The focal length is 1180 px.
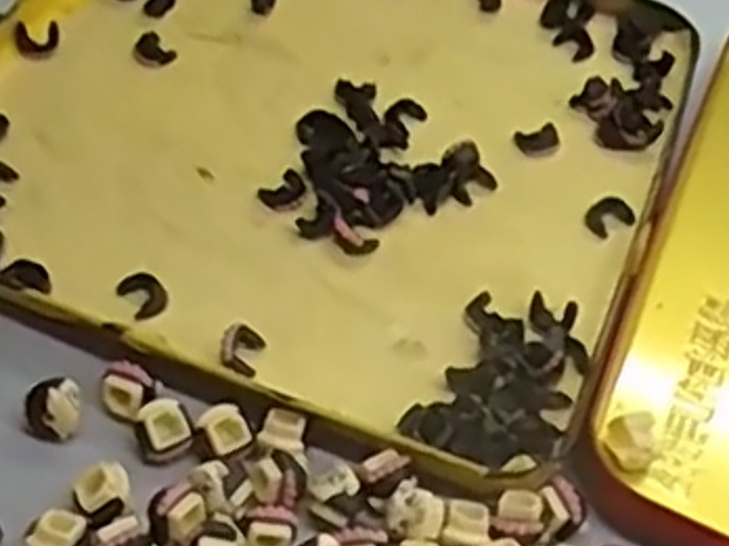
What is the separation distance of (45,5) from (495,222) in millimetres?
187

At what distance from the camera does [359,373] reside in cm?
36.1

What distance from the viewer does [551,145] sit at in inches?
17.32

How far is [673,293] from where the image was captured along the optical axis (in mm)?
398

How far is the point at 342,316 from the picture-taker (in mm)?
379

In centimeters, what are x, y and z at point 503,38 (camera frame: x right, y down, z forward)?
(5.7, -9.6, 48.2)

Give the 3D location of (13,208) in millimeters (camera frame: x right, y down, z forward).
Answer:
(-116, -21, 390)

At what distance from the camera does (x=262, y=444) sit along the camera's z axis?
0.33 m

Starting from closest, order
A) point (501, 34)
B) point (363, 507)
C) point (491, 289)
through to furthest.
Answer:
point (363, 507) → point (491, 289) → point (501, 34)

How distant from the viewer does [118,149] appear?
417mm

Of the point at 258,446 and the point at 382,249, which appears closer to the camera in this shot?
the point at 258,446

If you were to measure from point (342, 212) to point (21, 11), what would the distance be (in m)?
0.14

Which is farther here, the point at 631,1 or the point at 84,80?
the point at 631,1

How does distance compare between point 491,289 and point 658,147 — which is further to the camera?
point 658,147

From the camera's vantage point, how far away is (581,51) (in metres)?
0.47

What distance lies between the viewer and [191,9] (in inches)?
18.15

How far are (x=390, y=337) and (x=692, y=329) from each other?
3.99 inches

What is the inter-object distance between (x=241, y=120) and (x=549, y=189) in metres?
0.11

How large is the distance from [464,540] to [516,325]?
80 millimetres

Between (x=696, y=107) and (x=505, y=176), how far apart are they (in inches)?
3.27

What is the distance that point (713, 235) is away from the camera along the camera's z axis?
0.42 meters

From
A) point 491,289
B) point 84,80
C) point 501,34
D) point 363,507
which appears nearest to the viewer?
point 363,507

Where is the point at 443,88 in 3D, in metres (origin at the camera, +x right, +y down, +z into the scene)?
(0.030, -0.071, 0.457)
